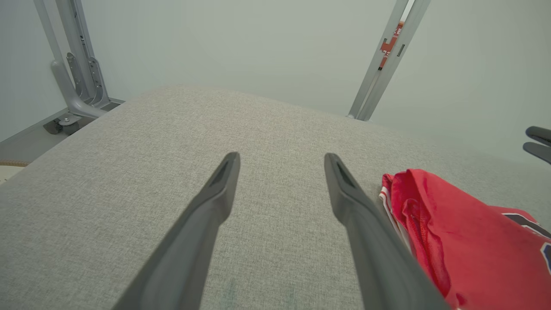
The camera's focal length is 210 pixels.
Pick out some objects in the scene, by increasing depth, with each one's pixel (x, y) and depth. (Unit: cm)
- red folded cloth: [478, 255]; 18.1 cm
- gray metal frame: [412, 15]; 55.8 cm
- gray metal frame: [397, 15]; 56.7 cm
- gray metal frame: [88, 94]; 81.1 cm

